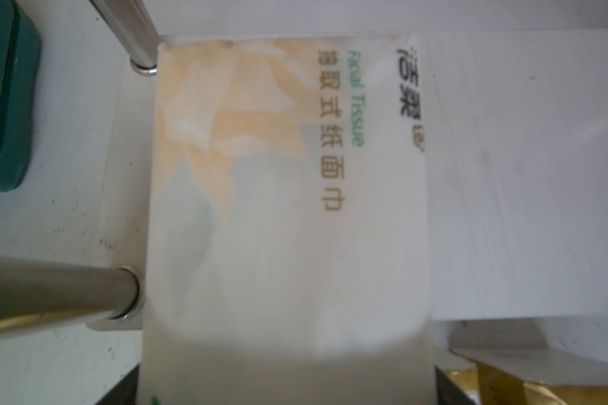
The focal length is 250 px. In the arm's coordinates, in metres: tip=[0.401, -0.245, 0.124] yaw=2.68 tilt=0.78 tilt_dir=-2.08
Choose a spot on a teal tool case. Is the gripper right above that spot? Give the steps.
Teal tool case: at (1, 90)
Where the gripper would land: (282, 333)
Gap right in the image ≈ -0.246 m
Gap up in the image ≈ 0.183 m
Image right, in the arm's axes = (cos(yaw), sin(yaw)) = (cos(2.68), sin(2.68)) = (-0.895, 0.445)
Image up, in the arm's axes = (-sin(yaw), cos(yaw)) = (-0.445, -0.895)
Move = gap right · image right + gap up · image up = -0.246 · (-0.895, 0.445) + 0.183 · (-0.445, -0.895) = (0.139, -0.273) m
Target = tip + move = (0.401, -0.245) + (0.139, -0.273) = (0.540, -0.518) m
Distance to move = √(0.139² + (-0.273)²) = 0.306 m
Lined up (within 0.02 m)? 0.306 ≥ 0.02, so no
